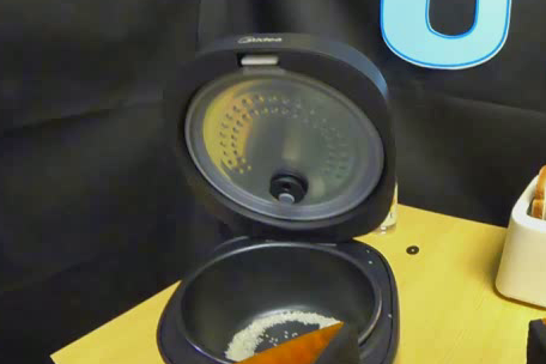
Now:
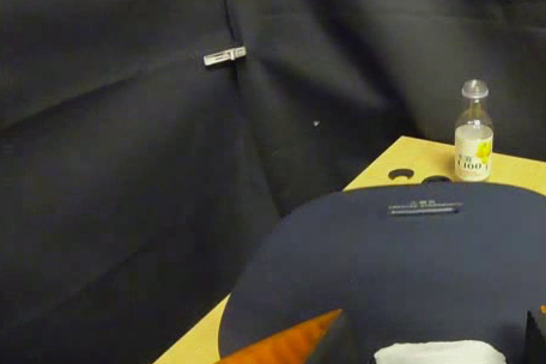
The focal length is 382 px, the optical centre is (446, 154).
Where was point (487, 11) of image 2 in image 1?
[408, 81]
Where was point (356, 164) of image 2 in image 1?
hidden
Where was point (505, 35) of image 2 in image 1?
[422, 103]
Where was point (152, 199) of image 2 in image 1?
[117, 215]
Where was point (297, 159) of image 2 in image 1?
hidden
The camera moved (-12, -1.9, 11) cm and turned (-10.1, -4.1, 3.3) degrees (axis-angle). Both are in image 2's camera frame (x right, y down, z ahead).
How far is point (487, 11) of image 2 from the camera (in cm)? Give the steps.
Same point in image 1: (408, 81)
Lens distortion: too large to triangulate
Depth: about 66.1 cm
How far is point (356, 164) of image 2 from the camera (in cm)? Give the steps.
Same point in image 1: hidden, so can't triangulate
Depth: about 91.7 cm
